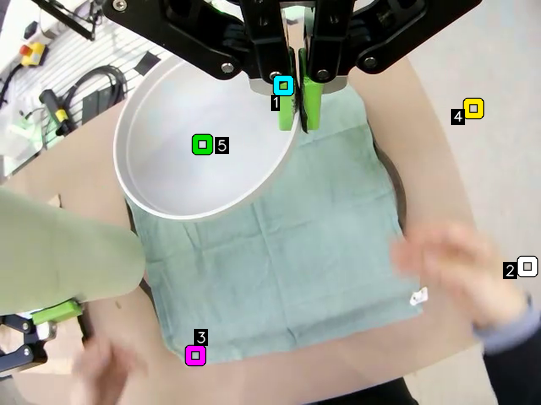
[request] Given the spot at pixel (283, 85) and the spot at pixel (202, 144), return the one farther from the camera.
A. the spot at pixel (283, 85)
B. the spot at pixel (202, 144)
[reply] B
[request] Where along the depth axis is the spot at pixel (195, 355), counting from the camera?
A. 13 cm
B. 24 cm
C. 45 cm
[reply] C
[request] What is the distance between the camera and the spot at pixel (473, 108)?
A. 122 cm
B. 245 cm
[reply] A
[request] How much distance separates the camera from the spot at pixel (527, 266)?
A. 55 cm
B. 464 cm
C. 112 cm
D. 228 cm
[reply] C
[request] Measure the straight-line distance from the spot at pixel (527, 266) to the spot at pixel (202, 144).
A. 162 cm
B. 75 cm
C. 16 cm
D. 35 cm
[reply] A
